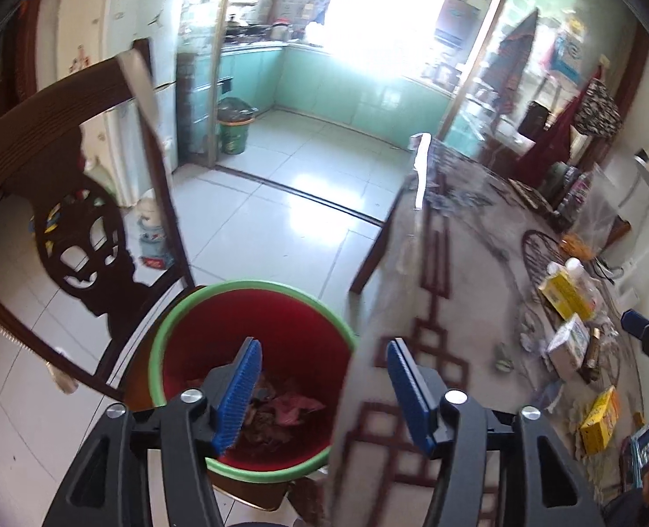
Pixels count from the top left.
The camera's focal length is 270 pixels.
> At which pixel can you see any bin, and how far away, in millimeters?
column 254, row 329, 375 mm
